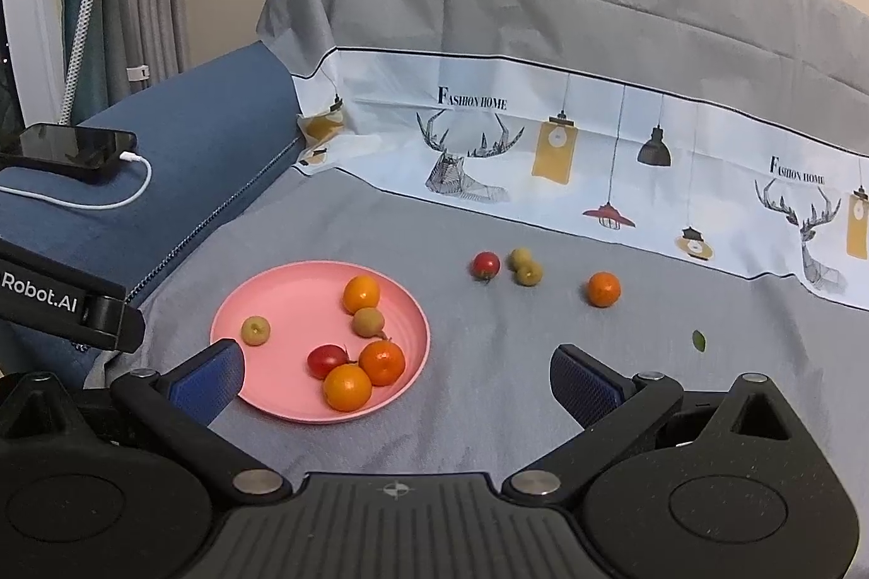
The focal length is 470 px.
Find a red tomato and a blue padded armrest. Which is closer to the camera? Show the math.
Red tomato: pixel (327, 361), depth ≈ 37.9 cm
Blue padded armrest: pixel (201, 166), depth ≈ 50.1 cm
Comparison: 37.9 < 50.1
Answer: red tomato
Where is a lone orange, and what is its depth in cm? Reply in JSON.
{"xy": [603, 289], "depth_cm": 47.5}
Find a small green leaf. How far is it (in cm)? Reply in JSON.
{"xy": [699, 340], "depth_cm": 43.4}
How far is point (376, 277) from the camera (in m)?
0.474
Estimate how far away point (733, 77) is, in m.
0.605
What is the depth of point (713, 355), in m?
0.414
